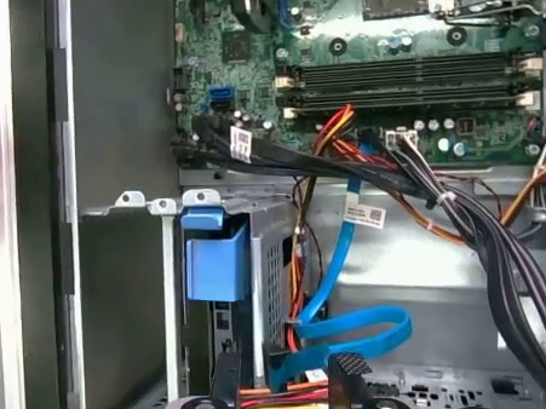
In this image, is the surface at (338,98) over 0.6 m away from the camera? Yes or no? no
Find the distance between the surface at (127,32) and the surface at (95,311). Round it. 0.16 m
Tell me the distance from the viewpoint to the surface at (127,32). Round it. 0.27 m
From the camera's point of view, which is nearer: the surface at (302,404) or the surface at (323,151)? the surface at (302,404)
Compute the depth of the surface at (256,341) in camera coordinates. Round it. 0.21 m
